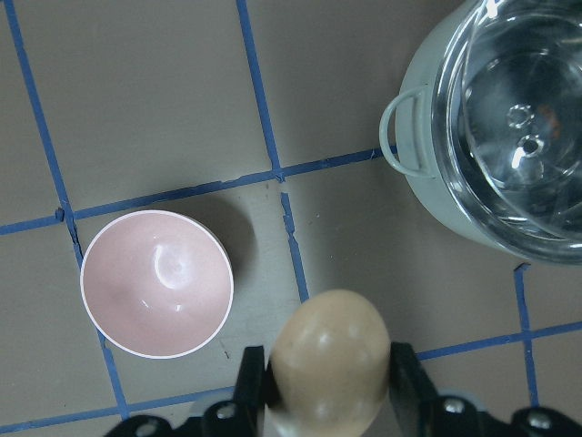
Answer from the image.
Checking: how far is point <222, 351> from my camera right now? No need to be exact.
It's 489 millimeters away.
Checking: how far is point <142, 55> from my camera right now? No need to be exact.
It's 440 millimeters away.
Checking: how far is point <202, 154> from my camera right now? No need to be exact.
It's 455 millimeters away.
Checking: how far is point <488, 304> from my camera right now? No need to be exact.
It's 474 millimeters away.
Checking: how far is point <14, 366> from my camera right now? No need to be exact.
It's 496 millimeters away.
Checking: how far is point <98, 45> from my camera right now? No need to be exact.
It's 440 millimeters away.
distance from camera to point <260, 270>? No need to be exact.
I'd estimate 473 millimeters.
How far off is point <14, 366> from point <260, 270>? No need to be exact.
~317 millimeters
